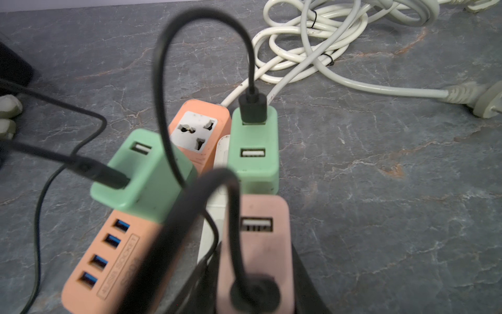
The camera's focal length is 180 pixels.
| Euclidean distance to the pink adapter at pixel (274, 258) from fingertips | 36 millimeters. |
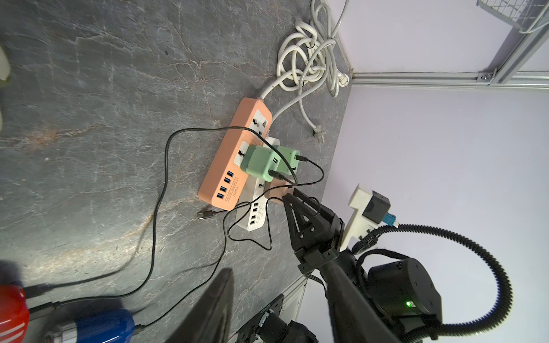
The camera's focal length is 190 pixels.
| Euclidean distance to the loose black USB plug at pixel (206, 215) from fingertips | 225 millimeters. |
